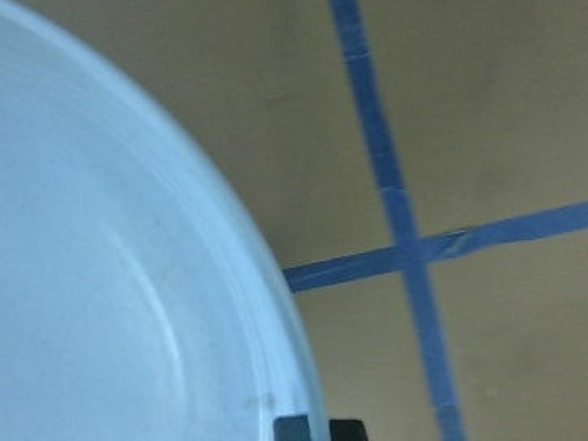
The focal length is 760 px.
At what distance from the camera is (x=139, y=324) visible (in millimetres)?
174

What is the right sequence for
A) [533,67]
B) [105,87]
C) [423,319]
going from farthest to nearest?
[423,319] → [533,67] → [105,87]

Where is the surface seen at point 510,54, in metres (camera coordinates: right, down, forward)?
(0.077, -0.059, 0.272)

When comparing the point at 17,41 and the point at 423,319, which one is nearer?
the point at 17,41

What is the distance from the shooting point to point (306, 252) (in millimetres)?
291

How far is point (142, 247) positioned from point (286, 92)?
0.425 ft

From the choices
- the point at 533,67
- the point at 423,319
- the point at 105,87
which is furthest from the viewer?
the point at 423,319

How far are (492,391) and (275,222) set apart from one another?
10.5cm

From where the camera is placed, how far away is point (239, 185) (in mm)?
288

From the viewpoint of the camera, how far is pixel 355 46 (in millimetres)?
276

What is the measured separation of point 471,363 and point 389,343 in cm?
3.2

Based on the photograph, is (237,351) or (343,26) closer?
(237,351)

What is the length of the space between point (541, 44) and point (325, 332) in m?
0.132

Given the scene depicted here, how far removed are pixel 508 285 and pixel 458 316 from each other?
0.022 m

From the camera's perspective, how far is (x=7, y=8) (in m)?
0.165

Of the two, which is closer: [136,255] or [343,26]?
[136,255]

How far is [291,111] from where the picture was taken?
282 millimetres

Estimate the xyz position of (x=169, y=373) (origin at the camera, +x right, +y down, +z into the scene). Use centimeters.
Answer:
(-2.9, 3.5, 17.6)

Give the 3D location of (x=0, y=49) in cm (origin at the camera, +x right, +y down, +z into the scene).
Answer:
(-6.3, -3.7, 15.9)

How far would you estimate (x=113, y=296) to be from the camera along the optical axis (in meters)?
0.174

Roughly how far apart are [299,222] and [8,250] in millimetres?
132

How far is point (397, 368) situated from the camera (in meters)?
0.296

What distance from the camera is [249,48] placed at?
10.97 inches
